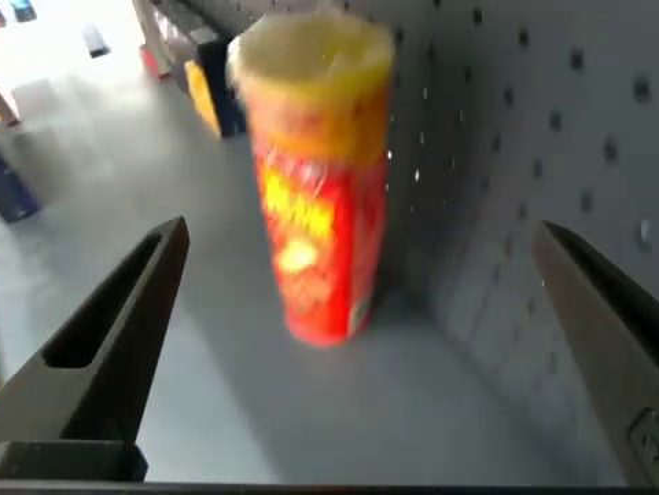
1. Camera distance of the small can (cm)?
21.9 centimetres
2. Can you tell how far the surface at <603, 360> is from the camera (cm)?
9.0 centimetres
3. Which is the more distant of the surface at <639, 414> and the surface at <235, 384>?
The surface at <235, 384>
